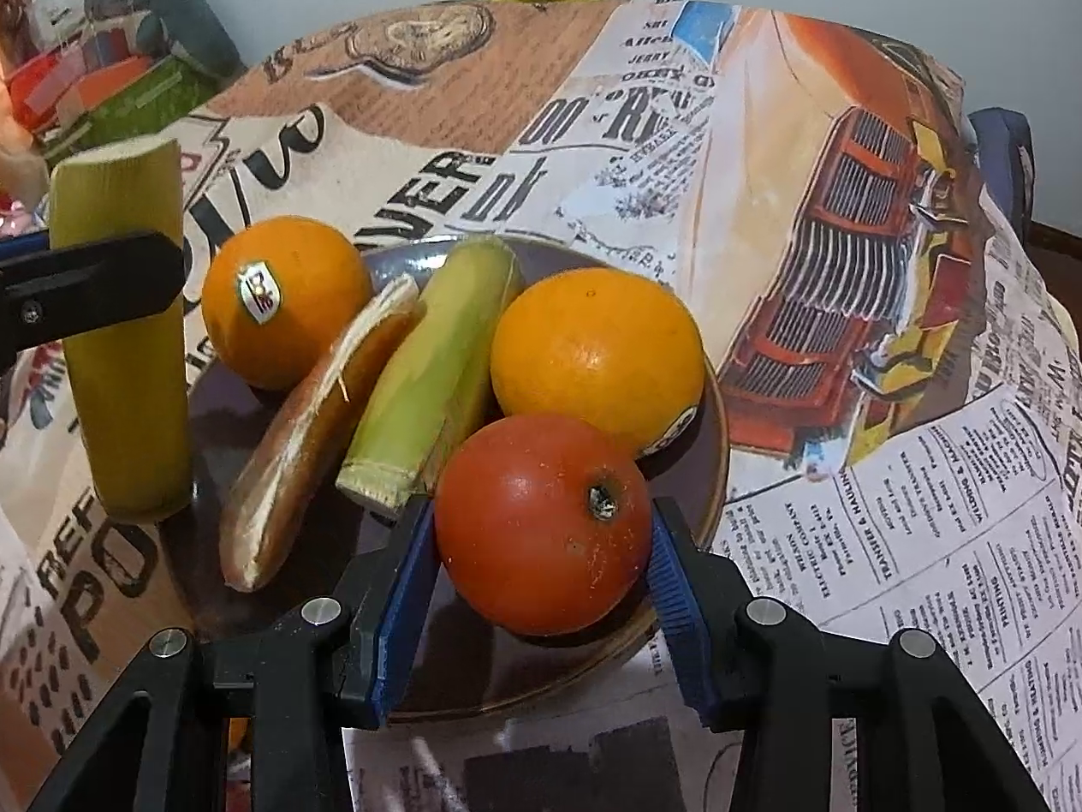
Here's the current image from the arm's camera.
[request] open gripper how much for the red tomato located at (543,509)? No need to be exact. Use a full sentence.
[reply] The red tomato located at (543,509) has a width of 4 cm.
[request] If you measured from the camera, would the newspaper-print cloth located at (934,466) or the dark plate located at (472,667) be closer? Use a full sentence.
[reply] The nearer to the camera, of the newspaper-print cloth located at (934,466) and the dark plate located at (472,667), is the dark plate.
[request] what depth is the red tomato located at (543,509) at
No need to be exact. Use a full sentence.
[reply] The red tomato located at (543,509) lies at roughly 10 cm from the camera.
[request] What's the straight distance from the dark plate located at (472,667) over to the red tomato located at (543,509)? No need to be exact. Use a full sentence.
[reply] The estimated distance from the red tomato located at (543,509) to the dark plate located at (472,667) is 5 cm.
